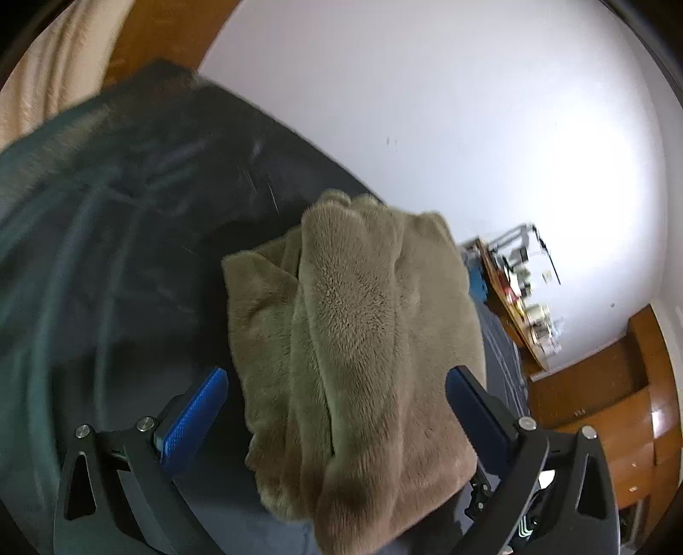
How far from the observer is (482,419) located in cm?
7.2

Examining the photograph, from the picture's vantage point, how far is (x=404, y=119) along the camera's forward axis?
1202 millimetres

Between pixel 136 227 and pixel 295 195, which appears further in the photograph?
pixel 295 195

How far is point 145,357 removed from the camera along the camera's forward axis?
0.112 metres

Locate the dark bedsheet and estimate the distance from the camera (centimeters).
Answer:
(128, 256), 12.4 centimeters

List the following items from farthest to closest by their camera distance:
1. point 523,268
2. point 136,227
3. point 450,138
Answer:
1. point 523,268
2. point 450,138
3. point 136,227

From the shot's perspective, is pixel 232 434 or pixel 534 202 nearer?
pixel 232 434

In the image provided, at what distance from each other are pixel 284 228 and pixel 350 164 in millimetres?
1449

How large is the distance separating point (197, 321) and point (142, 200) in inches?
3.94

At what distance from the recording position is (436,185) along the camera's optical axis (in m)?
1.475

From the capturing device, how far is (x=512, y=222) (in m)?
1.515

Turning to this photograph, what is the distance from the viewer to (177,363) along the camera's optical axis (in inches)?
4.93

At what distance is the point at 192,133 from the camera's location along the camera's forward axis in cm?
19.4

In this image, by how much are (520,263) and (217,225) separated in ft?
6.875

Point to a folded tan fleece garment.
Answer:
[363,350]

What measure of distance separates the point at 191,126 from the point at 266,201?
0.123 meters

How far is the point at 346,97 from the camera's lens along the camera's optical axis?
1.151 meters

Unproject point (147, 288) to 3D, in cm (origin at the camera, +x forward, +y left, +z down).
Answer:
(12.7, 11.4, -0.2)

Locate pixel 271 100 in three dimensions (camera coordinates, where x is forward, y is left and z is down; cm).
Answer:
(119.8, 38.8, -112.4)
